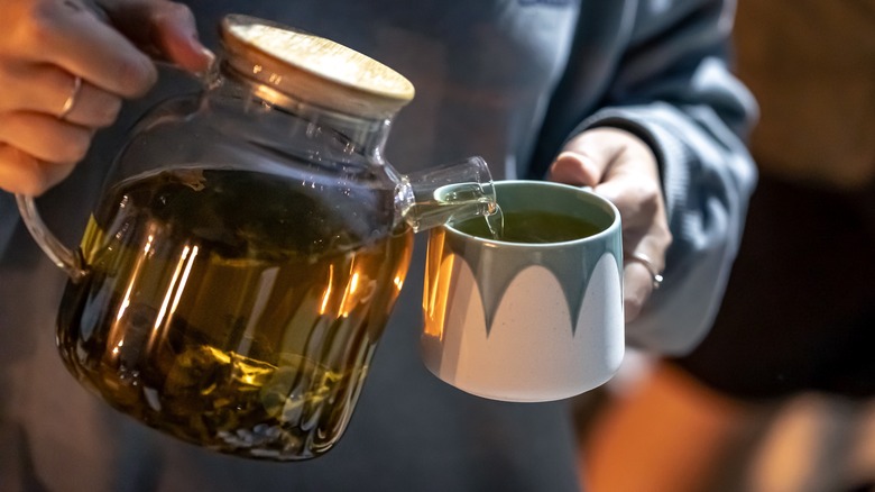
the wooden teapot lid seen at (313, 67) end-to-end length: 7.9 centimeters
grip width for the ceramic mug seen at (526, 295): 9.8 centimeters
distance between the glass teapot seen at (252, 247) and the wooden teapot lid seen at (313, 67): 8.5 centimeters
